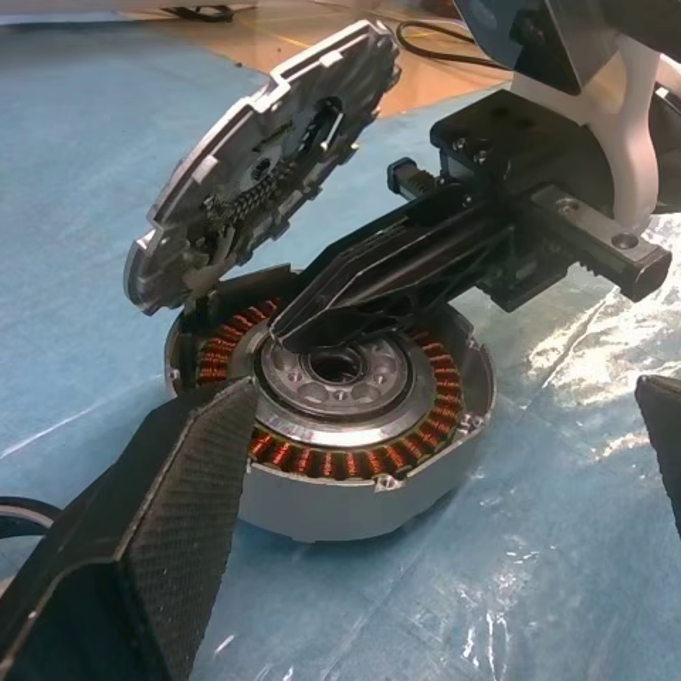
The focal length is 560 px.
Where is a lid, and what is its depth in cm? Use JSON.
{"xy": [264, 159], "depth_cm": 13.0}
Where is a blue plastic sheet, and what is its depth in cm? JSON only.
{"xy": [545, 571], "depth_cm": 15.9}
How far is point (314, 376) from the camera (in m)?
0.156
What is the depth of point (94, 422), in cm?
17.3
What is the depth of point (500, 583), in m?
0.154
